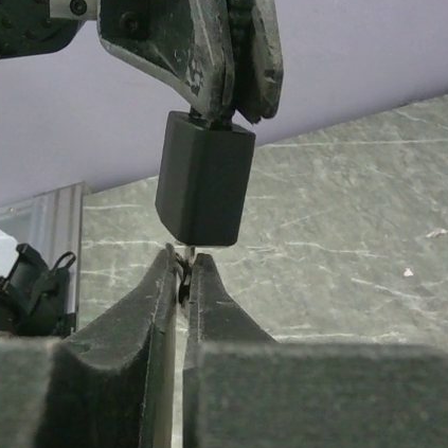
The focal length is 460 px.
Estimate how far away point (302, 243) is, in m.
0.64
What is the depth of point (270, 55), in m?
0.10
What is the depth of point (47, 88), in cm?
71.0
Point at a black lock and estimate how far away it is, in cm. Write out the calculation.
Location: (208, 154)
Edges: (192, 244), (211, 128)
Span in pixels = sqrt((211 - 192)^2 + (244 - 128)^2) = 118 px
Actual span: about 3.1 cm
Depth = focal length * actual span / span in pixels = 460 * 3.1 / 118 = 12.1 cm
